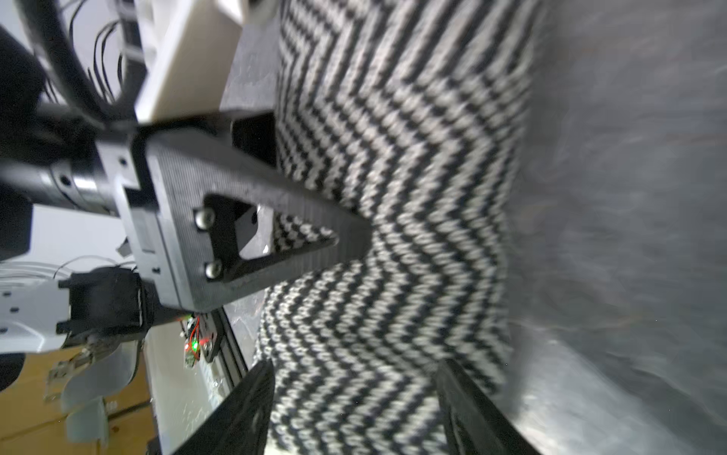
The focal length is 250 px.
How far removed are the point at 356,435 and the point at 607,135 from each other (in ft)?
0.519

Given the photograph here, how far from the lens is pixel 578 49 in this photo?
110mm

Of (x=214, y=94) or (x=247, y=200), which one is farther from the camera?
(x=214, y=94)

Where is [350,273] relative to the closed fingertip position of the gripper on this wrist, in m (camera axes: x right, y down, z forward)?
(-0.003, -0.031, 0.019)

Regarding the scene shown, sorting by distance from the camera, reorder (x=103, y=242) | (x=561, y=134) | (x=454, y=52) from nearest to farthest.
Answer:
(x=454, y=52), (x=561, y=134), (x=103, y=242)

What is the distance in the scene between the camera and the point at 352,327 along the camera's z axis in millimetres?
115

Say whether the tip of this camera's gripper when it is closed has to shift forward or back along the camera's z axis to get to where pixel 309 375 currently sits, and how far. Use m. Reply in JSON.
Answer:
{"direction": "forward", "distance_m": 0.023}

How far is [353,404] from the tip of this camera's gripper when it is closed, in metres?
0.027

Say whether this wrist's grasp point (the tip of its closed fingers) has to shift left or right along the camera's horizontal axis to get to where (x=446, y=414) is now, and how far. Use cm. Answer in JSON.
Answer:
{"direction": "right", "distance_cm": 3.2}

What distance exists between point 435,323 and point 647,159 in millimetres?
99

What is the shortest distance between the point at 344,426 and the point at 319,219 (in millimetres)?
86

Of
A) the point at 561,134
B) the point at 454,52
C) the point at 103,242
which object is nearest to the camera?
the point at 454,52

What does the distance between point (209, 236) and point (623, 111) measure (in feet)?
0.564

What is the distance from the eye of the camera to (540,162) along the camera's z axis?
0.389 ft

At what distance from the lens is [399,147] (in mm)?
95

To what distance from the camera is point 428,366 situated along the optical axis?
105 millimetres

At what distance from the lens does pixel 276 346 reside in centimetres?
13.0

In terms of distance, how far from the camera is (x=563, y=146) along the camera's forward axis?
113mm

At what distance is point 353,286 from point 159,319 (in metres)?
0.389

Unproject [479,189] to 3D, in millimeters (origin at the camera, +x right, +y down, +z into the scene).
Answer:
(47, -14, 98)

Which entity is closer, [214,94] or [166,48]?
[166,48]

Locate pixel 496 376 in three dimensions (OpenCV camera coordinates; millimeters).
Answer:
(62, 61, 112)

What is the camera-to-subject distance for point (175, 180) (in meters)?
0.095

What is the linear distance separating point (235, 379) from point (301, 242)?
311 millimetres

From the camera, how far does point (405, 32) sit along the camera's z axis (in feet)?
0.275

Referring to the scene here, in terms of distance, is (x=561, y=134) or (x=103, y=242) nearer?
(x=561, y=134)

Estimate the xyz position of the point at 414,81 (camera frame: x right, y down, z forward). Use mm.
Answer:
(20, -47, 88)
